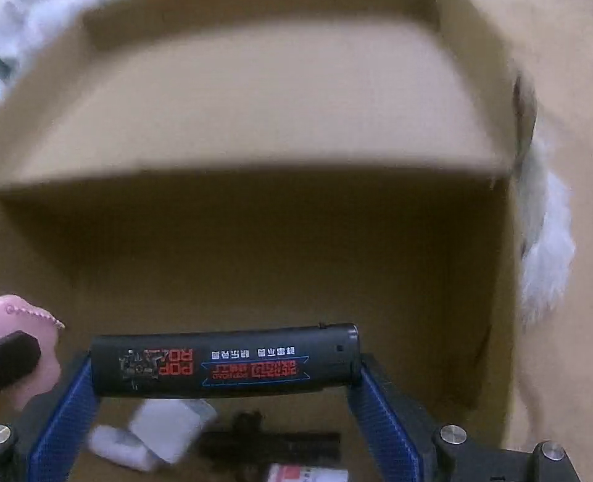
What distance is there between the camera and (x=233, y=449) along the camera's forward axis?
0.203 m

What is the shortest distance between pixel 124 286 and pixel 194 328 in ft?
0.211

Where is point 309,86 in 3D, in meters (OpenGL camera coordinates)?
(0.009, 0.077, -0.180)

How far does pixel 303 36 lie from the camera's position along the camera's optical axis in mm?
222

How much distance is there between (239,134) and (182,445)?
0.183 meters

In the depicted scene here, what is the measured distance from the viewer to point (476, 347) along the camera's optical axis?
0.547 ft

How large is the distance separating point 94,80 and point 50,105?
3.8 centimetres

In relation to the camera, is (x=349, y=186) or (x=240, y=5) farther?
(x=240, y=5)

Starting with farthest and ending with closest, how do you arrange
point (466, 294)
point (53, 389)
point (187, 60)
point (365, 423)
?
point (187, 60) → point (466, 294) → point (365, 423) → point (53, 389)

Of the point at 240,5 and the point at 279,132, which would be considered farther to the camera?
the point at 240,5

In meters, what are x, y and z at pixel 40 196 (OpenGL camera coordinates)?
(-0.146, 0.028, -0.182)

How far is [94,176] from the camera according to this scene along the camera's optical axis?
6.39 inches

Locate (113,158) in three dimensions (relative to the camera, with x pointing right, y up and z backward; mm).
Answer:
(-86, 40, -163)

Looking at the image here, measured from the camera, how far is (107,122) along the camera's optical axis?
0.188 meters

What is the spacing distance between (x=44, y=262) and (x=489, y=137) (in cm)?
27.7

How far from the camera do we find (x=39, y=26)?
1.179 ft

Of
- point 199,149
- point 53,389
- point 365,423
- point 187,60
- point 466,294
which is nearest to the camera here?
point 53,389

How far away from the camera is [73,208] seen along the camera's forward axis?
0.689 ft

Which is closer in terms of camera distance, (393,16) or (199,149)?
(199,149)

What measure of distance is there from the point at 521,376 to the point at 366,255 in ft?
0.466

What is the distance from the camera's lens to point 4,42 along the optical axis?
0.367m

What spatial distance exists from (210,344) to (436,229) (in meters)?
0.166

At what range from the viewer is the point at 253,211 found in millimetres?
213
